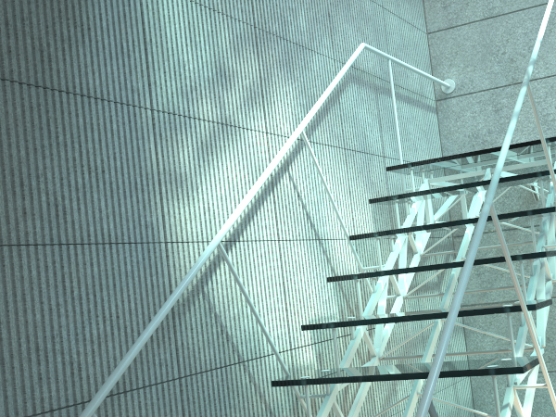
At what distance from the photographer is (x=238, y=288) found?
109 inches

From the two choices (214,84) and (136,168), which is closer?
(136,168)

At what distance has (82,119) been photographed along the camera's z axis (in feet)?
7.43

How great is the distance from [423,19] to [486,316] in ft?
5.80

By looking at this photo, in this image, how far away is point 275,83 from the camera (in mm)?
3193

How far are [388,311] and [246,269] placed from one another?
46.4 inches

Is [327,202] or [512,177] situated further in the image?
[327,202]

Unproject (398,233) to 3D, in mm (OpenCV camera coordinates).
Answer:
(472, 100, 3208)

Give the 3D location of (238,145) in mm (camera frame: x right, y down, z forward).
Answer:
(-136, -221, 2896)

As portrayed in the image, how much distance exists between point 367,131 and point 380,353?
1186 millimetres

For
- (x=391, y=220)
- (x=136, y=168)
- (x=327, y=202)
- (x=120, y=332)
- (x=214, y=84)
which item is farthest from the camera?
(x=391, y=220)

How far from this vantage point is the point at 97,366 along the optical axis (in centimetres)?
216

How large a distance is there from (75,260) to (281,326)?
101cm

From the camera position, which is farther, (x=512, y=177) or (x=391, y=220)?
(x=391, y=220)

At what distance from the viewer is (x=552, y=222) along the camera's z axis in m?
3.20

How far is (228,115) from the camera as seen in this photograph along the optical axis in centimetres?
287

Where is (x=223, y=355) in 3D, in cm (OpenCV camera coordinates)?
(-17, 47, 265)

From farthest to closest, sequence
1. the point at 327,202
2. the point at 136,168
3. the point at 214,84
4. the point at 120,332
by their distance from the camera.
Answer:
1. the point at 327,202
2. the point at 214,84
3. the point at 136,168
4. the point at 120,332

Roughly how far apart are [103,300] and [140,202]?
12.9 inches

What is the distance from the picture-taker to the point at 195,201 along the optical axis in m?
2.64

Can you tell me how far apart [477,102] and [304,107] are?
5.49 feet

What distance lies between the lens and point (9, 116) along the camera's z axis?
2043mm

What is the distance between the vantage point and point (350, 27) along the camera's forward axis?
388cm
